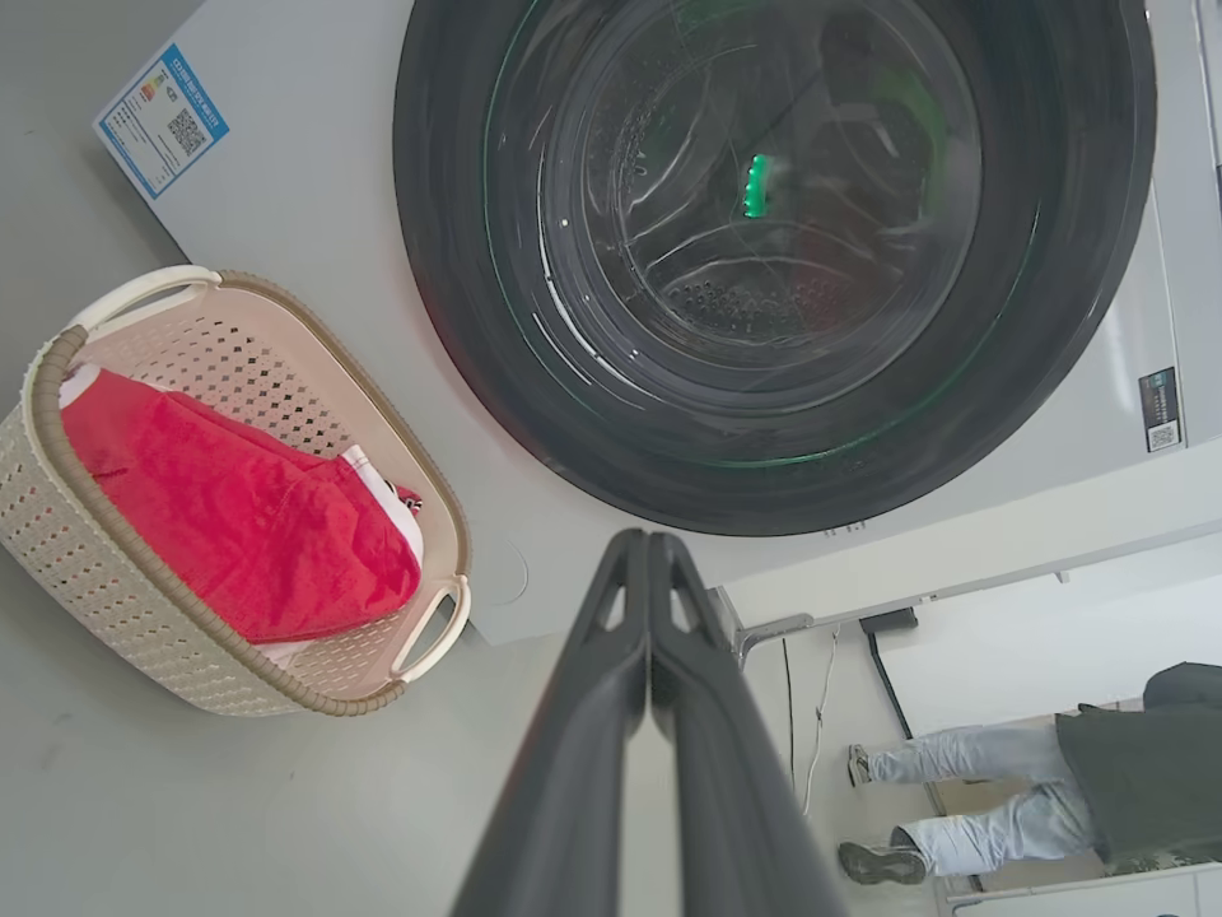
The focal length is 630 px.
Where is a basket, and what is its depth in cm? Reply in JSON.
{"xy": [218, 339], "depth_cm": 41.1}
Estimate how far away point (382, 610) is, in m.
0.466
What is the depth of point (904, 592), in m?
1.257
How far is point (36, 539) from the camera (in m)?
0.300
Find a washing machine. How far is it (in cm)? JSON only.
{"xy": [784, 275], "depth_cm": 46.5}
